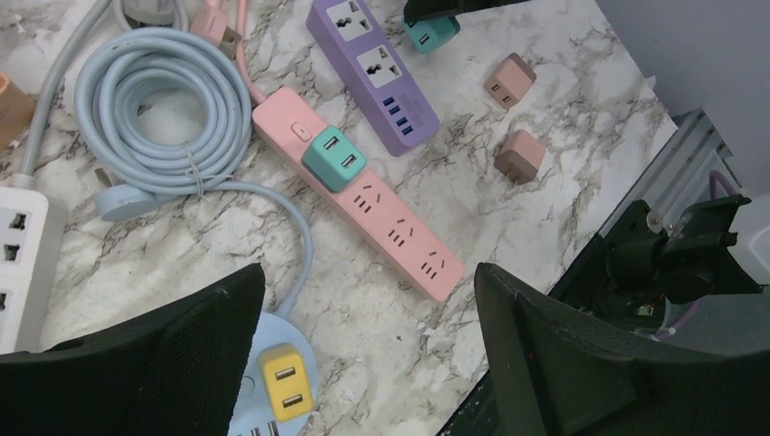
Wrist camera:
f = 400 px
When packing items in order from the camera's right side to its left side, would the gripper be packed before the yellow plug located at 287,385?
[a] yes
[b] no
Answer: a
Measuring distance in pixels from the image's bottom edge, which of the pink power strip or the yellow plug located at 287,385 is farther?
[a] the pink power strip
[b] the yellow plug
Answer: a
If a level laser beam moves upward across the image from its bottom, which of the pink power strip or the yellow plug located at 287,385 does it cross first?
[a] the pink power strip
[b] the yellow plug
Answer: b
